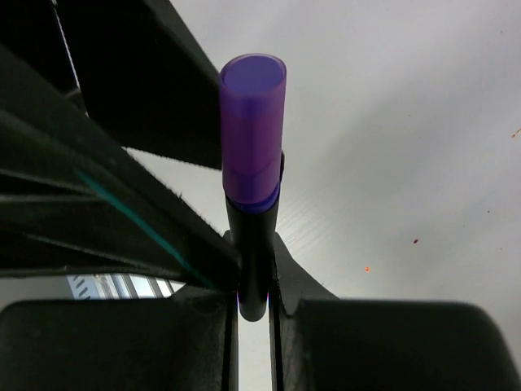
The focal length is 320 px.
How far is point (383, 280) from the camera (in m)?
0.231
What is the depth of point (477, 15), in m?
0.225
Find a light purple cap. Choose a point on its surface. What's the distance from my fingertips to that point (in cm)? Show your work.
Where the fingertips would meet: pixel (254, 240), depth ≈ 14.9 cm
Light purple cap: pixel (252, 85), depth ≈ 6.7 cm
Forward = object depth - fingertip depth = 6.7 - 14.9 = -8.2 cm
Right of the fingertips ≈ 0.1 cm
Down from the fingertips ≈ -4.4 cm
Straight-line distance = √(forward² + right² + down²) = √((-8.2)² + 0.1² + (-4.4)²) = 9.3 cm
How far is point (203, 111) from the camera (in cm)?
10.5
